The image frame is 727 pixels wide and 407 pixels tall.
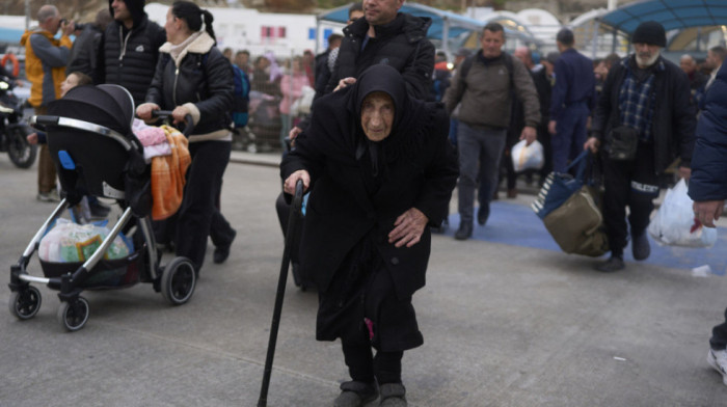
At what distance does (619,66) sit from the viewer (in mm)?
6383

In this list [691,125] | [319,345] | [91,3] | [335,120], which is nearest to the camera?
[335,120]

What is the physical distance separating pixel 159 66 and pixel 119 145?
1.21 m

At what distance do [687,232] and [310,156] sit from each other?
3.91 meters

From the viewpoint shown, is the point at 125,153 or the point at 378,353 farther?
the point at 125,153

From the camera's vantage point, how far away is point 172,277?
5.08m

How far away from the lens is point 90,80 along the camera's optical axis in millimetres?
5840

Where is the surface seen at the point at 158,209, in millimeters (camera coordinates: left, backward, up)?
(1231, -4742, -34)

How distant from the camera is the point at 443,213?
3.40 meters

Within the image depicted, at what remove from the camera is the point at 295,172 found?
10.6 ft

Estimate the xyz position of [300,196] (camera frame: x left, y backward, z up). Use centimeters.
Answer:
(25, -309, 3)

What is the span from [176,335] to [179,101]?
5.66 ft

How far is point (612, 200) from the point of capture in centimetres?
638

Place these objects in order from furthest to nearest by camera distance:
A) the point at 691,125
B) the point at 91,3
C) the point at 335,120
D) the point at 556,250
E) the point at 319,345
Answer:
the point at 91,3 > the point at 556,250 > the point at 691,125 > the point at 319,345 > the point at 335,120

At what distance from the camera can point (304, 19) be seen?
26.0 metres

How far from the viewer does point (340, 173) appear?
332 centimetres

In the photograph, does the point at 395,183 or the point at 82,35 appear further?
the point at 82,35

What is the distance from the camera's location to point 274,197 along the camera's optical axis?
9.88 m

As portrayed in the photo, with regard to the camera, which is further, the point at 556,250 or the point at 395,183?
the point at 556,250

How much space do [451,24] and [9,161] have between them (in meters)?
8.75

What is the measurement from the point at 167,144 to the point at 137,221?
540 mm

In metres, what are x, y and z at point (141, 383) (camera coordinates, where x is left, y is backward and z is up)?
(1.06, -3.78, -0.86)

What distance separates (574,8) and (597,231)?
197ft
